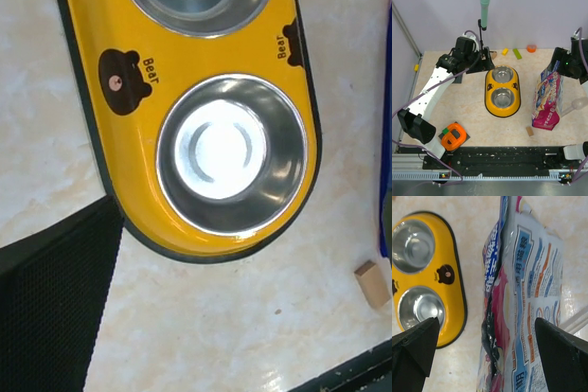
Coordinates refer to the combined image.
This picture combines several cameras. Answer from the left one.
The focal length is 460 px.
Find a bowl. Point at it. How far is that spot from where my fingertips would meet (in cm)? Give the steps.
Where the fingertips would meet: pixel (257, 203), depth ≈ 14.9 cm
Bowl: pixel (87, 16), depth ≈ 35.6 cm
Ahead = object depth - fingertip depth = 35.6 - 14.9 = 20.7 cm
Right of the fingertips ≈ -13.3 cm
Down from the fingertips ≈ -11.8 cm
Straight-line distance = √(ahead² + right² + down²) = √(20.7² + (-13.3)² + (-11.8)²) = 27.3 cm
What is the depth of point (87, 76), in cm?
37.3
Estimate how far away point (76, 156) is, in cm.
38.0
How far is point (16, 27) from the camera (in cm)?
35.4
